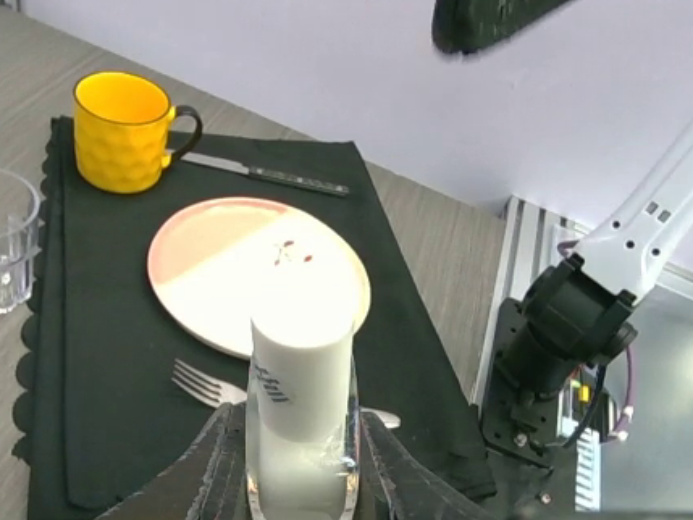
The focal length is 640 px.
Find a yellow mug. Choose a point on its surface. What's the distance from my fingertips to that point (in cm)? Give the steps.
Where the fingertips would meet: at (300, 420), depth ≈ 14.9 cm
Yellow mug: at (125, 113), depth ≈ 61.4 cm
Forward = object depth - fingertip depth = 61.4 - 14.9 = 46.5 cm
Right of the fingertips ≈ -18.1 cm
Down from the fingertips ≈ -24.1 cm
Distance = √(forward² + right² + down²) = √(46.5² + (-18.1)² + (-24.1)²) = 55.4 cm
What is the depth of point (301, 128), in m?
0.831
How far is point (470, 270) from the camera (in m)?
0.710
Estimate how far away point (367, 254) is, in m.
0.659
